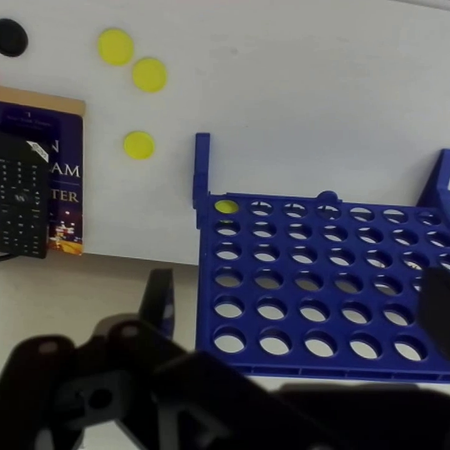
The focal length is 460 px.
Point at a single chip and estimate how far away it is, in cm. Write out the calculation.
Position in the image: (139, 145)
Edges: (123, 145), (154, 145)
Span in pixels = 154 − 123 = 31 px
Real span ≈ 3.3 cm
Distance from the camera = focal length × real span / span in pixels = 460 × 3.3 / 31 = 49.0 cm
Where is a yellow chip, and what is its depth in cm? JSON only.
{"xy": [225, 206], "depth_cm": 47.2}
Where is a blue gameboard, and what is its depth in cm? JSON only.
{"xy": [250, 305], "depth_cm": 37.2}
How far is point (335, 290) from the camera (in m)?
0.390
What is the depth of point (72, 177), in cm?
48.7
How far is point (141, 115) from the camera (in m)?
0.468
